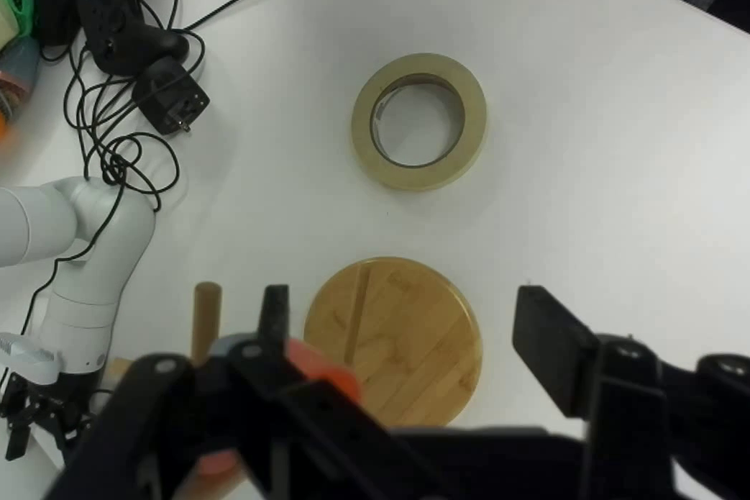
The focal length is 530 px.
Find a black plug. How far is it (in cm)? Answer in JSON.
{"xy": [172, 106], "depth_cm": 51.5}
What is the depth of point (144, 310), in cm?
57.1
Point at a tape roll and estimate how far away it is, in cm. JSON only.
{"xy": [418, 69], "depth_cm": 44.7}
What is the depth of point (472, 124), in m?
0.431
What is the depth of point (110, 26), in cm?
54.0
